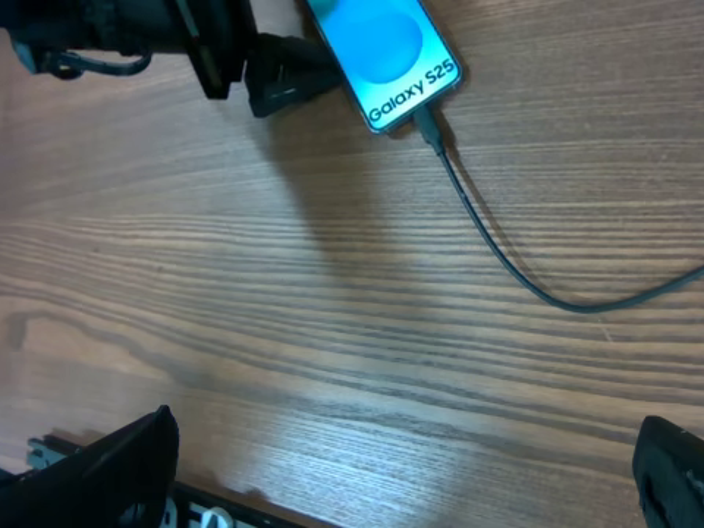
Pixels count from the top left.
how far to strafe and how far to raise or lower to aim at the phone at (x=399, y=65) 0.6 centimetres left, then 6.0 centimetres up
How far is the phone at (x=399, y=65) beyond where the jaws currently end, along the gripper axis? 26.3 centimetres
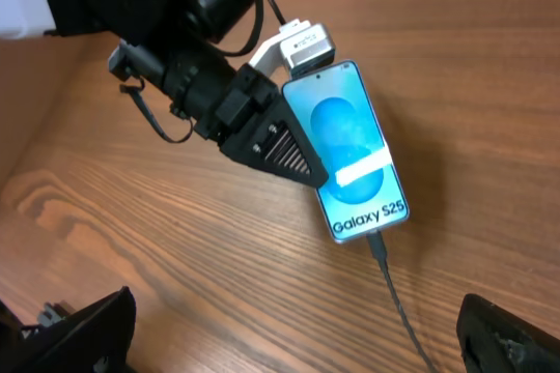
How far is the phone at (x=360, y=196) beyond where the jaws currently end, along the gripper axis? 17.4 centimetres
